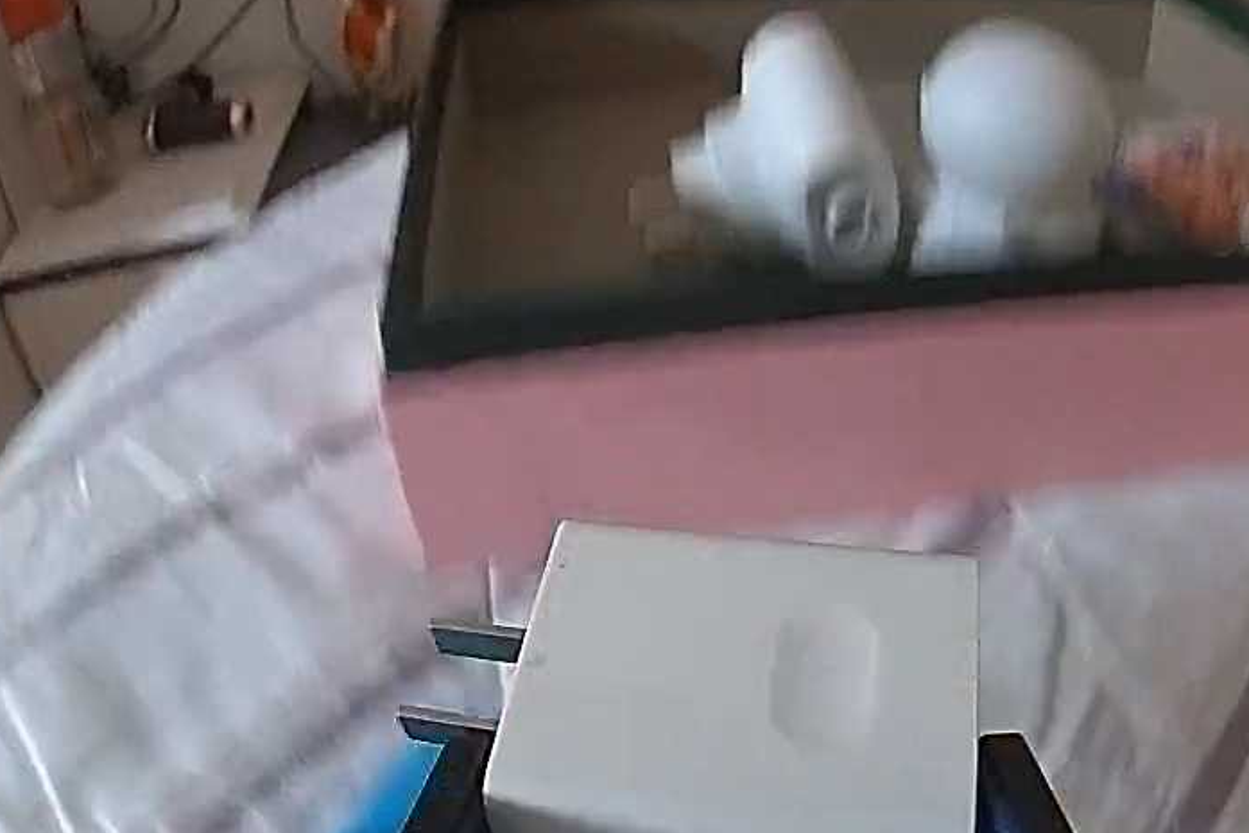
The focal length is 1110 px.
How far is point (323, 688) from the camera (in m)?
0.19
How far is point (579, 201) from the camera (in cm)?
31.7
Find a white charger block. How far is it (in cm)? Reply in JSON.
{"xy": [726, 719], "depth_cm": 11.3}
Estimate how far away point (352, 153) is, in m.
1.08
